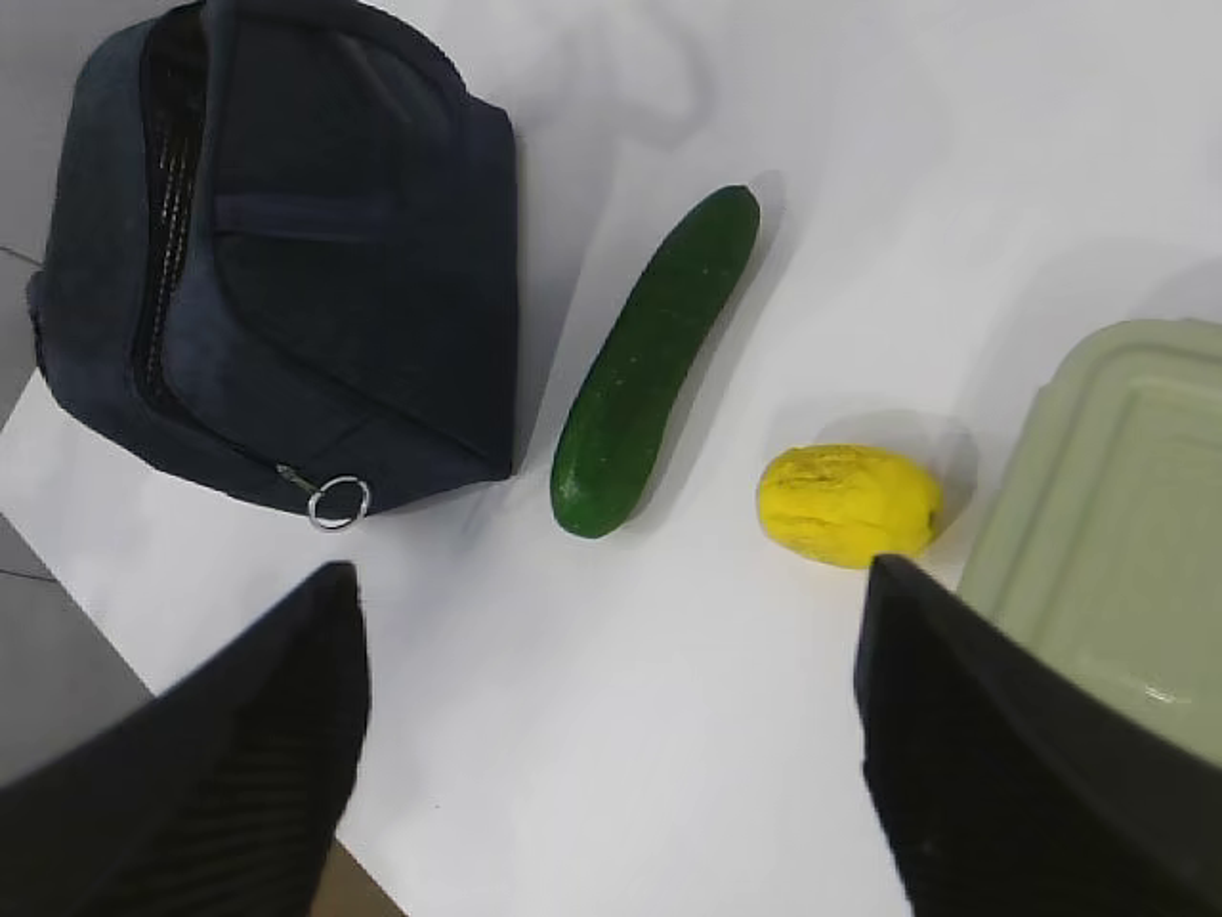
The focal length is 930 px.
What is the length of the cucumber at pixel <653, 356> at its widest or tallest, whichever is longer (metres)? 0.173
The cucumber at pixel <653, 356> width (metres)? 0.039
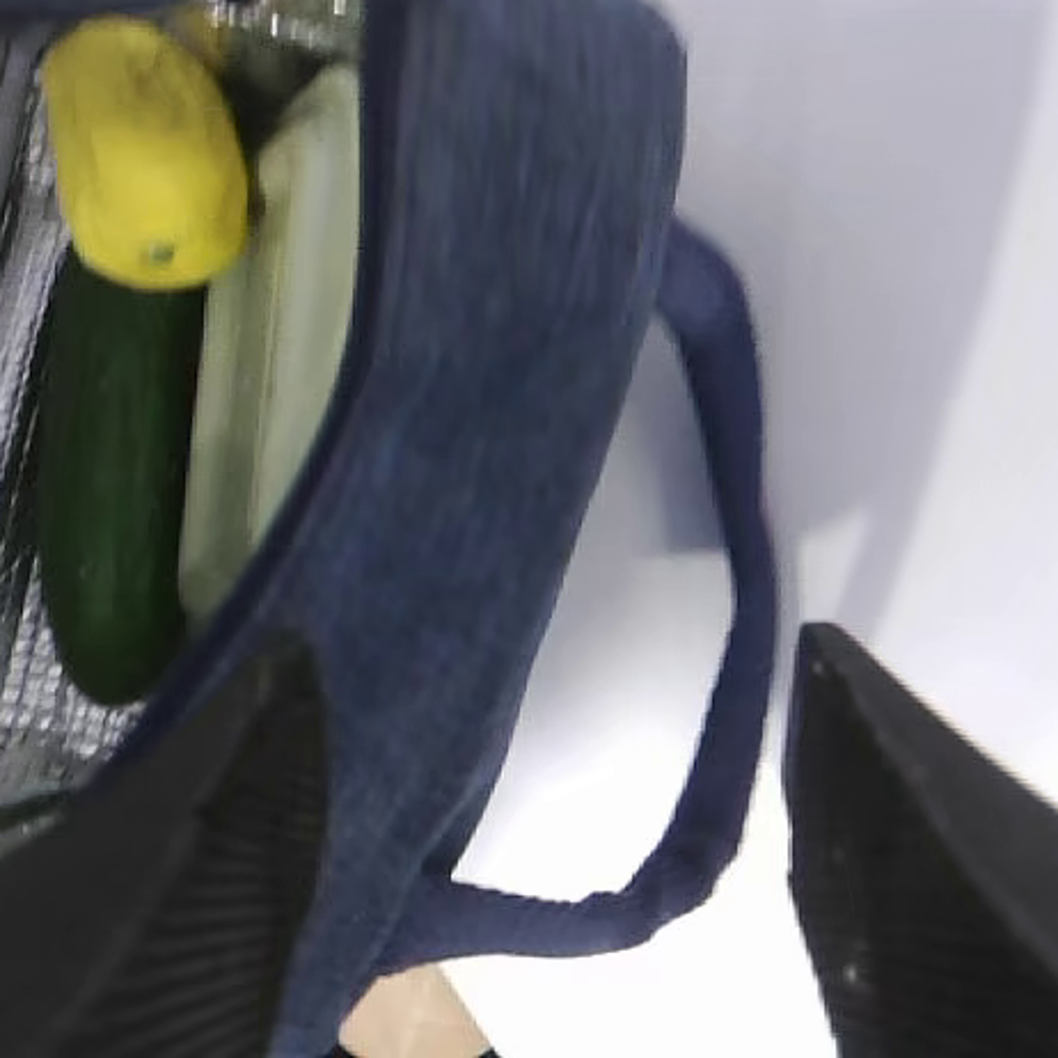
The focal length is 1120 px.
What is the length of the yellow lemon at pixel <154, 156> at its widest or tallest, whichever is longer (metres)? 0.063
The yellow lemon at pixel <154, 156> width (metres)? 0.041
